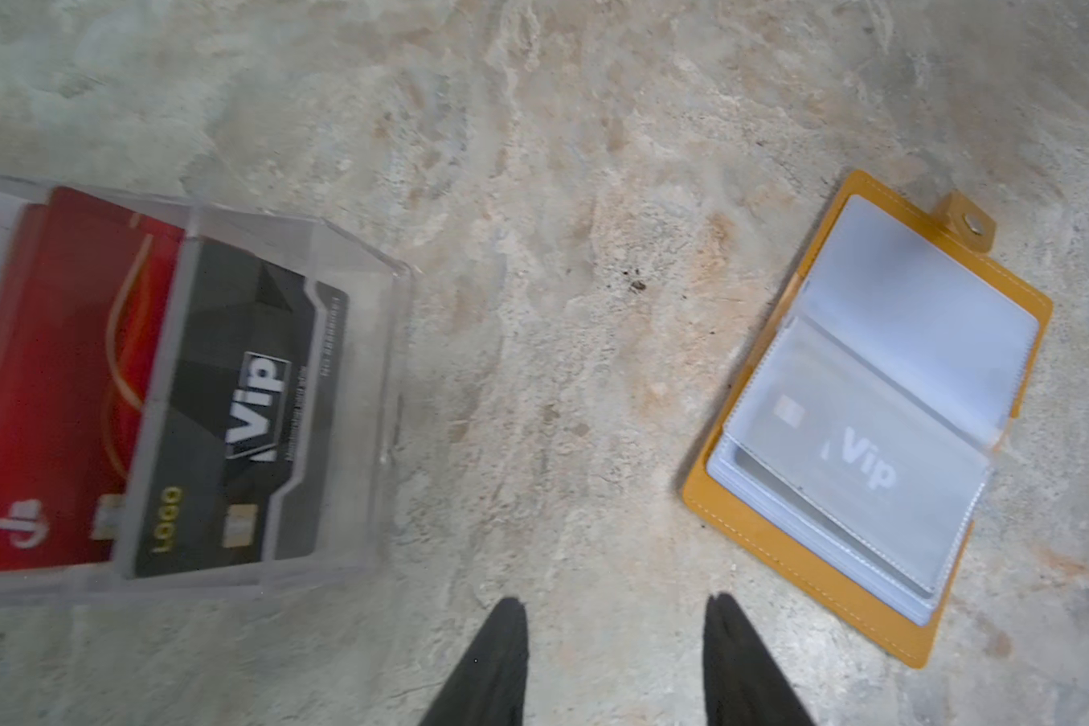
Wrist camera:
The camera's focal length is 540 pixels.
After a quarter turn counterclockwise, is the black Vip card at [235, 486] below or above the red VIP card at [42, 442]?
[A] below [B] above
B
To slide the red VIP card at [42, 442] away from the black Vip card at [235, 486], which way should I push it, left or right, from the camera's view?
[A] left [B] right
A
